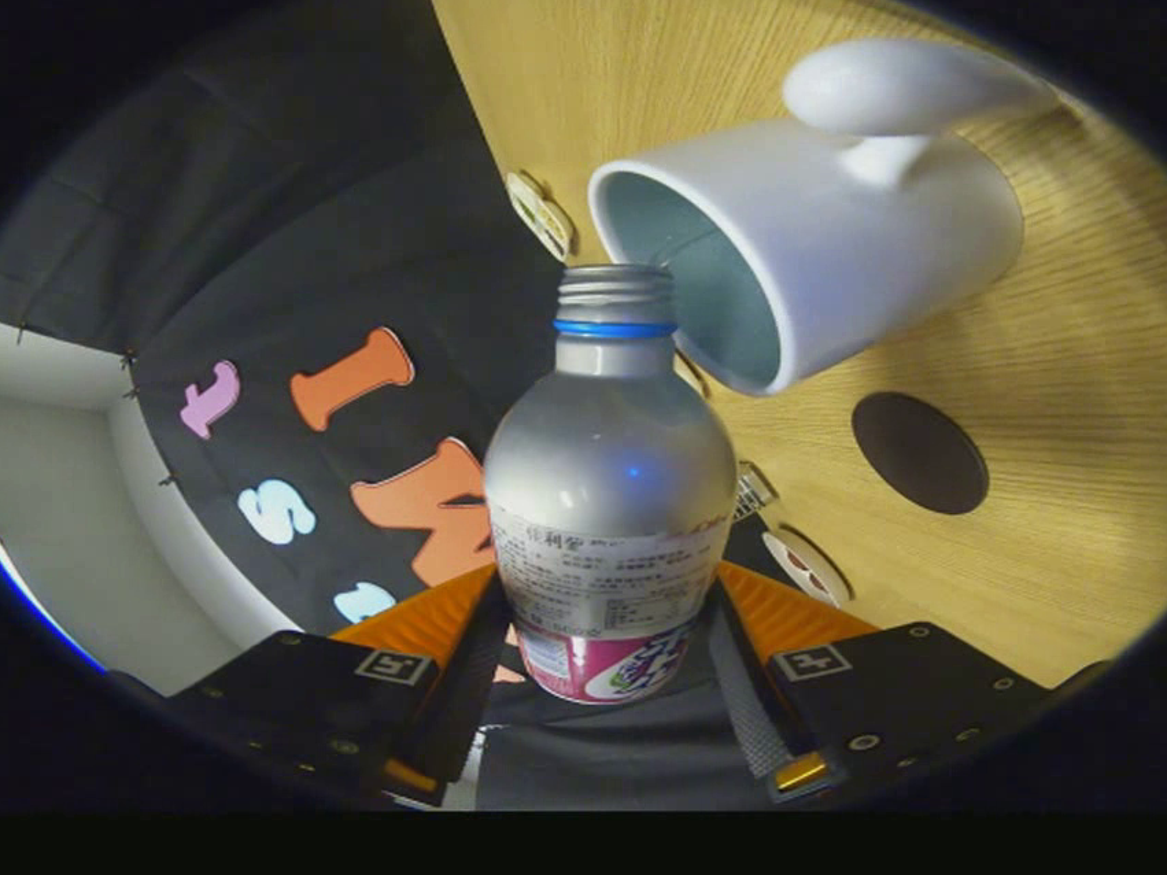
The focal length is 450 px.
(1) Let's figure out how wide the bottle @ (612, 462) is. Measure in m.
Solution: about 0.060 m
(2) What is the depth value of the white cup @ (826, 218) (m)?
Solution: about 0.083 m
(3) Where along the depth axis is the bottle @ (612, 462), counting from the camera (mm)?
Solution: about 93 mm
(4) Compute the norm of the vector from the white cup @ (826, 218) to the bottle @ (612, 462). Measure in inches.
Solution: about 3.1 in
